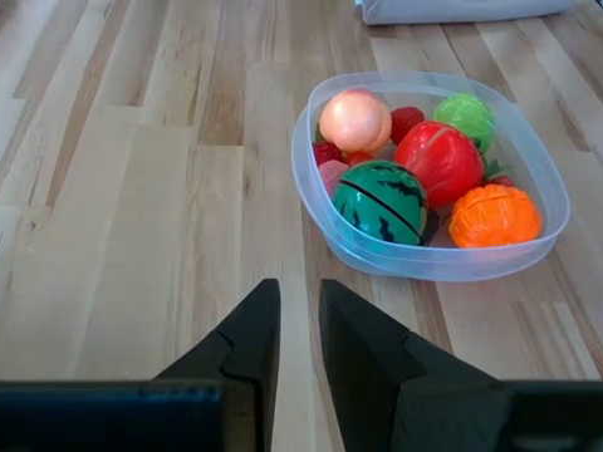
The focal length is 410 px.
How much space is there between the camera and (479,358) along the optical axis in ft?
0.831

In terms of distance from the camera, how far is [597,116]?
1.332 feet

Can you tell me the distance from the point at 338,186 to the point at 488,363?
0.458 feet

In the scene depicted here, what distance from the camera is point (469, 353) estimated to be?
0.254 metres

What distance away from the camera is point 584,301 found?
28.6cm

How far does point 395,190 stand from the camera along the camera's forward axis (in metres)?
0.248

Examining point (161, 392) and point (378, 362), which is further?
point (378, 362)

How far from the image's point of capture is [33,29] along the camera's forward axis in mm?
392

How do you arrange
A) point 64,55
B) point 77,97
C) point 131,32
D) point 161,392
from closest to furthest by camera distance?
point 161,392
point 77,97
point 64,55
point 131,32

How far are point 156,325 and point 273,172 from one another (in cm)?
14.5

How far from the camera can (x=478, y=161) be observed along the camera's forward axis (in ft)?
0.882

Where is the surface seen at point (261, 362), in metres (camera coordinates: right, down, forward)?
(-0.006, 0.021, 0.064)

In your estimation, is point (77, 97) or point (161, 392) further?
point (77, 97)

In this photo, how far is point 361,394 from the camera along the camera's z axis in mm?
75

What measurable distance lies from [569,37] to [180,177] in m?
0.470

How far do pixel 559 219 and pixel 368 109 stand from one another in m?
0.152

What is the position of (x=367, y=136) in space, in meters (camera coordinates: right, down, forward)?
(0.046, -0.064, 0.293)

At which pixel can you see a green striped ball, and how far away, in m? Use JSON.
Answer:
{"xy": [380, 200], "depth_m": 0.244}
